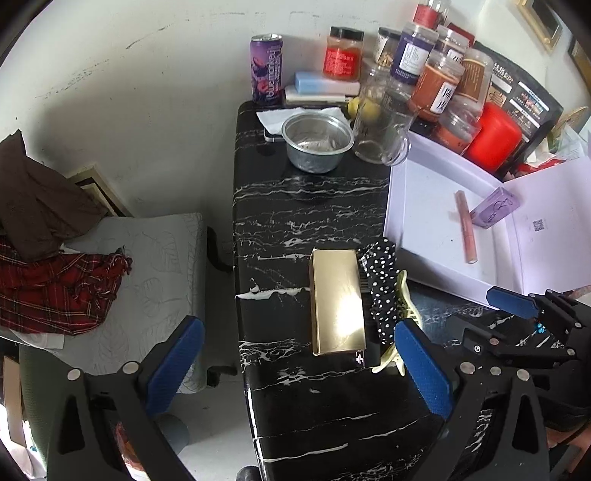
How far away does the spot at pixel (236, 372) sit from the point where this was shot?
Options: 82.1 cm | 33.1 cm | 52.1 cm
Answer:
82.1 cm
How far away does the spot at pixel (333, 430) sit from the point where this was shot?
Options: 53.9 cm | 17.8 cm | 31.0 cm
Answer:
17.8 cm
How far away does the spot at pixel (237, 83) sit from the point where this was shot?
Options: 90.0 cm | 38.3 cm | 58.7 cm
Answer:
38.3 cm
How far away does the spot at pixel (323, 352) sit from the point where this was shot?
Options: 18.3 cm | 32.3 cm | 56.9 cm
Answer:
18.3 cm
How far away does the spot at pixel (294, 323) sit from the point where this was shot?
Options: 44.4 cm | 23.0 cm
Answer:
23.0 cm
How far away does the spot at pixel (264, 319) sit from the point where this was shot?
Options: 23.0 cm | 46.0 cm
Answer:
23.0 cm
